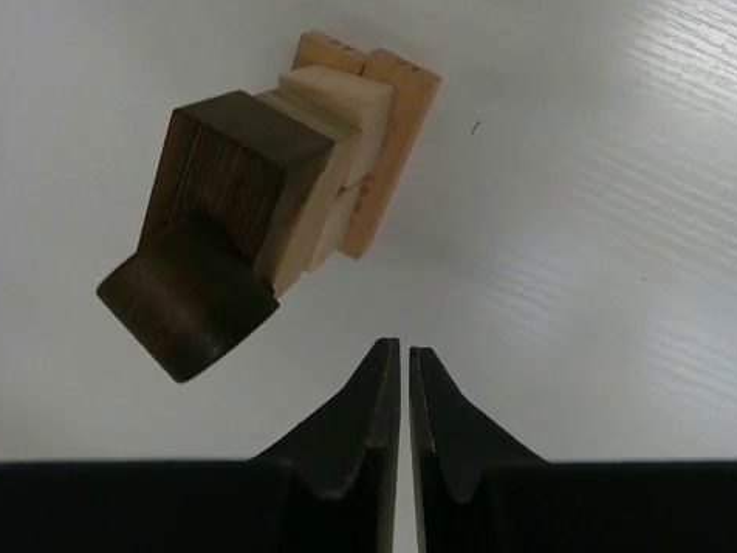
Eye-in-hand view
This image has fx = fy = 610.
farther of point (347, 330) and point (250, 174) ... point (347, 330)
distance camera to the dark brown block located at (236, 174) ... 0.138m
lens-to-point (668, 87) distance ... 0.191m
depth separation point (705, 273) to point (228, 415) ... 0.107m
closer to viewer point (203, 434) vs point (582, 130) ... point (582, 130)
